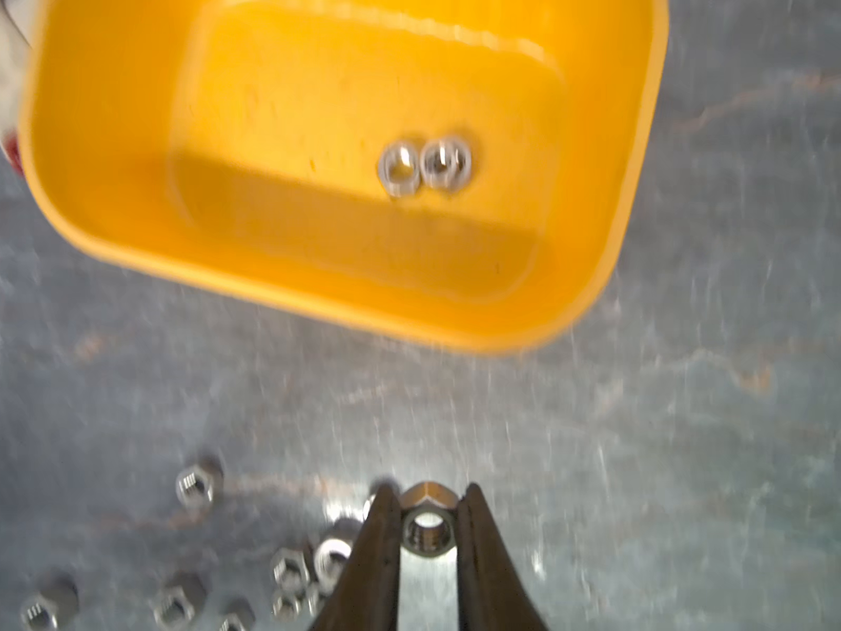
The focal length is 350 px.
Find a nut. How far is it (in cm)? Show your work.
Pixel: (48, 610)
Opposite edges: (22, 609), (78, 602)
Apparent size = √((78 - 22)² + (609 - 602)²) = 56 px
Physical size ≈ 3.3 cm
Depth = focal length × physical size / apparent size = 350 × 3.3 / 56 = 20.6 cm
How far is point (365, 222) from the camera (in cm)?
19.5
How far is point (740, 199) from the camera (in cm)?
18.6
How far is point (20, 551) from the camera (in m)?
0.214
